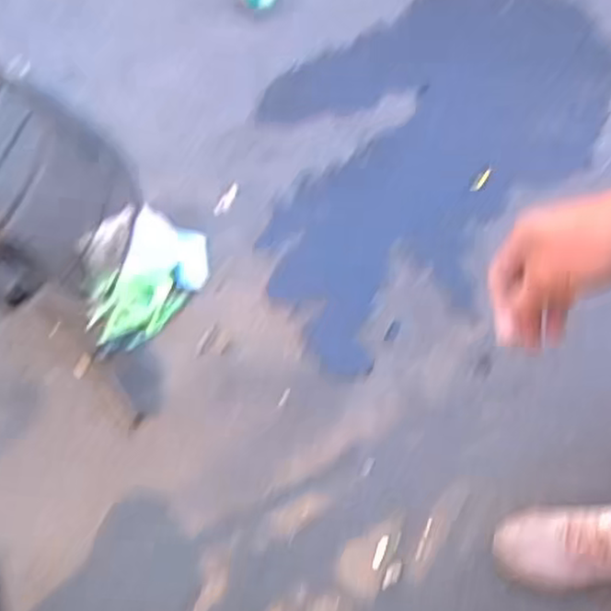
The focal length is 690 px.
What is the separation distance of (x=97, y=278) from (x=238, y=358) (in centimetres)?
26.9

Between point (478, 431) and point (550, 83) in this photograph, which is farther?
point (550, 83)

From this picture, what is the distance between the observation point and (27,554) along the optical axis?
1.085 meters

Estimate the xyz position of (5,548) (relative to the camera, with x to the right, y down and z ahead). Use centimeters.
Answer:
(-48.5, 39.5, 108.5)

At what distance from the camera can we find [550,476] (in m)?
1.117

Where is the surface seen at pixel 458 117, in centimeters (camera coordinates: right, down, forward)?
(27.7, -33.2, 130.2)

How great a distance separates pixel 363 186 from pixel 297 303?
0.234 meters

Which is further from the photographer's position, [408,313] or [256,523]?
[408,313]

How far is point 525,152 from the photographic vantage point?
1.277m

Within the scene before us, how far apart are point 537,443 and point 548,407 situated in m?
0.068

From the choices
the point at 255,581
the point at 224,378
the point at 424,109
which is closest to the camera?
the point at 255,581

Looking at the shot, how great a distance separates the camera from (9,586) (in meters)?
1.058

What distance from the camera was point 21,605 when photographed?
40.95 inches

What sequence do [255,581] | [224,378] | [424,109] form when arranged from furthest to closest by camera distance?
[424,109] > [224,378] > [255,581]

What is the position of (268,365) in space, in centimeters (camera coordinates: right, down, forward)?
(-6.3, 10.6, 117.5)

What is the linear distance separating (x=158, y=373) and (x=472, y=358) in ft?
1.772

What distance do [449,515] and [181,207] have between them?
707mm

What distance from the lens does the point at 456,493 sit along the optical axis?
110.7 cm

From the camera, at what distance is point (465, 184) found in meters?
1.257

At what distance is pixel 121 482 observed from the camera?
112.1 centimetres

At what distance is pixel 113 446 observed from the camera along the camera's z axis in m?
1.143

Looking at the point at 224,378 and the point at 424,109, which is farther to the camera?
the point at 424,109

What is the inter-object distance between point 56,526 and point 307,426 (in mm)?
446
